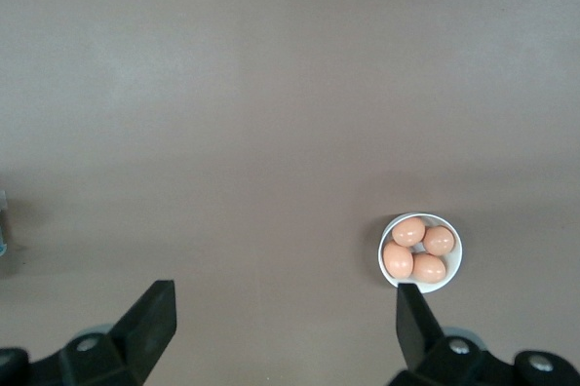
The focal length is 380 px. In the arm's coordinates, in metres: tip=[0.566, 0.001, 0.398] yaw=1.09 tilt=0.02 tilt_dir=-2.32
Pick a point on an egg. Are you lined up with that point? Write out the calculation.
Egg: at (397, 256)
Spot straight below the gripper: (308, 164)
Error right in the image ≈ 0.123 m
Error up in the image ≈ -0.126 m
Image right, in the arm's axes = (cos(yaw), sin(yaw)) = (cos(1.09), sin(1.09)) = (0.462, 0.887)
Image up, in the arm's axes = (-sin(yaw), cos(yaw)) = (-0.887, 0.462)
Move = error right × image right + error up × image up = 0.123 × (0.462, 0.887) + (-0.126) × (-0.887, 0.462) = (0.169, 0.051) m
New position = tip + move = (0.566, 0.001) + (0.169, 0.051) = (0.735, 0.052) m
Distance to move = √(0.169² + 0.051²) = 0.177 m
Lined up (within 0.02 m)? 0.177 ≥ 0.02, so no
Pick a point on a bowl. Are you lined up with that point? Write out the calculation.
Bowl: at (451, 259)
Spot straight below the gripper: (308, 164)
Error right in the image ≈ 0.201 m
Error up in the image ≈ -0.132 m
Image right, in the arm's axes = (cos(yaw), sin(yaw)) = (cos(1.09), sin(1.09)) = (0.462, 0.887)
Image up, in the arm's axes = (-sin(yaw), cos(yaw)) = (-0.887, 0.462)
Move = error right × image right + error up × image up = 0.201 × (0.462, 0.887) + (-0.132) × (-0.887, 0.462) = (0.210, 0.117) m
New position = tip + move = (0.566, 0.001) + (0.210, 0.117) = (0.776, 0.118) m
Distance to move = √(0.210² + 0.117²) = 0.240 m
Lined up (within 0.02 m)? 0.240 ≥ 0.02, so no
